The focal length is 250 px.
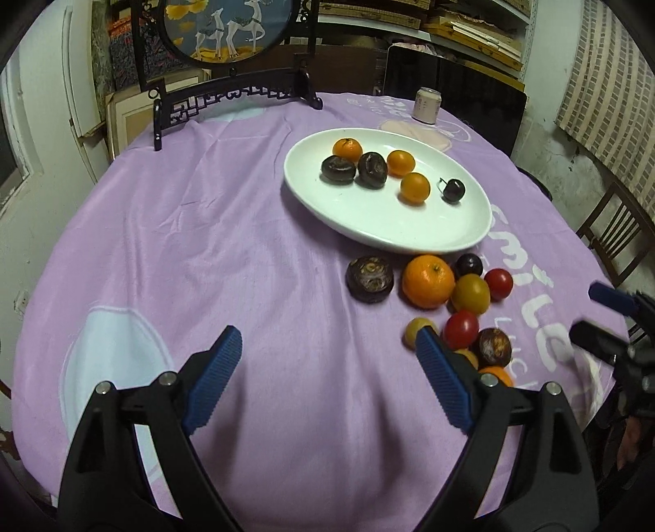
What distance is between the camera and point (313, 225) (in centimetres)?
25.0

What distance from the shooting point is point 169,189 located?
279mm

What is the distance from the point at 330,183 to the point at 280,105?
38.7cm

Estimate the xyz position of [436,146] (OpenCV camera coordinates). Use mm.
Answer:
(213, -220, 420)

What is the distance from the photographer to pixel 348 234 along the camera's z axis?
0.21 meters

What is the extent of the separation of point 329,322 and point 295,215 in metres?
0.12

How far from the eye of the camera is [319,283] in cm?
20.7

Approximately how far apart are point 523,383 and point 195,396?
0.24 meters

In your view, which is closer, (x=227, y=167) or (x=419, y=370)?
(x=419, y=370)

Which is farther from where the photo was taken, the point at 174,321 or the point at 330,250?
the point at 330,250

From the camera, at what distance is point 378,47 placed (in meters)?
0.94

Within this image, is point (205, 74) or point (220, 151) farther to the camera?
point (205, 74)

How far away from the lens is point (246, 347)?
0.537 ft

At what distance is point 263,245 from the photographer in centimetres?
22.7

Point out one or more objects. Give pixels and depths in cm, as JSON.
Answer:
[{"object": "worktop", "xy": [205, 246], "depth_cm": 21.9}, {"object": "plate", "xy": [389, 229], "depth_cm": 24.9}]

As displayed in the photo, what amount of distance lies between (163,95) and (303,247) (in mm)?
469

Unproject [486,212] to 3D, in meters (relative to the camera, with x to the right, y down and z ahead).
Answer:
(0.190, -0.056, 0.252)

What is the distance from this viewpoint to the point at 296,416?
137 mm
